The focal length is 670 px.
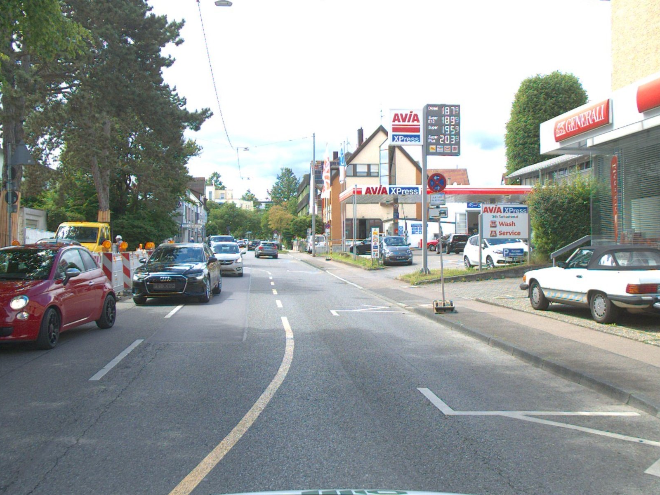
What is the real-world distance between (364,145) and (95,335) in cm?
6513

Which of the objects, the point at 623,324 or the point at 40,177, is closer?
the point at 623,324

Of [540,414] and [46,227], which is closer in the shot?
[540,414]

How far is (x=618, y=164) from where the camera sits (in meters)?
14.5

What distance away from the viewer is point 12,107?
25667 mm

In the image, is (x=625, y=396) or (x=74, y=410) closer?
(x=74, y=410)

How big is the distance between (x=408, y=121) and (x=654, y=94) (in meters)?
14.6

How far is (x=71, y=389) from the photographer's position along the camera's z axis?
680cm

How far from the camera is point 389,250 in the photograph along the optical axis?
118ft

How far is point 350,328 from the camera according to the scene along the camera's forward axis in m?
11.9

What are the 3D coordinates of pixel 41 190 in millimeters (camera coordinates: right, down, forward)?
(-18599, -3483, 42668)

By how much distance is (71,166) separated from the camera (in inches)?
1785

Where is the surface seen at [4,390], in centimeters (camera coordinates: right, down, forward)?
(-336, 140, 683)

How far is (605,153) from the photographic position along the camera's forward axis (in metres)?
15.3

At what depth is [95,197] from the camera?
164 feet

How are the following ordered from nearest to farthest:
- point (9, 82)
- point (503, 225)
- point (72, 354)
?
point (72, 354)
point (9, 82)
point (503, 225)

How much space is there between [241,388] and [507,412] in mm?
2675

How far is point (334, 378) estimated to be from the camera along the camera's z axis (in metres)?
7.57

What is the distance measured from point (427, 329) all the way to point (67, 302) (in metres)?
6.20

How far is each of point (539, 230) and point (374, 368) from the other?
61.2ft

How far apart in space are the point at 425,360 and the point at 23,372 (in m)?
4.94

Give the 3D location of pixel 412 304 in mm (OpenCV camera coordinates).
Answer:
(2074, 1365, 16855)

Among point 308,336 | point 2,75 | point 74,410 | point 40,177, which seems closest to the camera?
point 74,410
